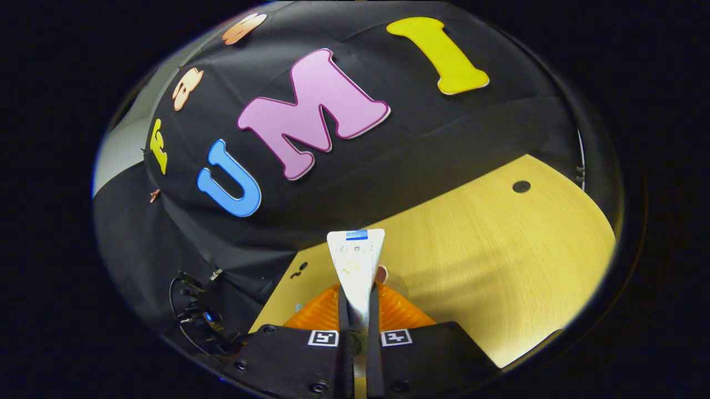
Operator: At which pixel can you see the tabletop, and how far away, in millimetres?
Robot: (499, 244), 251 mm
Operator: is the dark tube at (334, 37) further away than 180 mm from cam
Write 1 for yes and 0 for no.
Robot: Not in this picture.
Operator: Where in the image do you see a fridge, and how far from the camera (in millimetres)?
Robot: Not in the image.
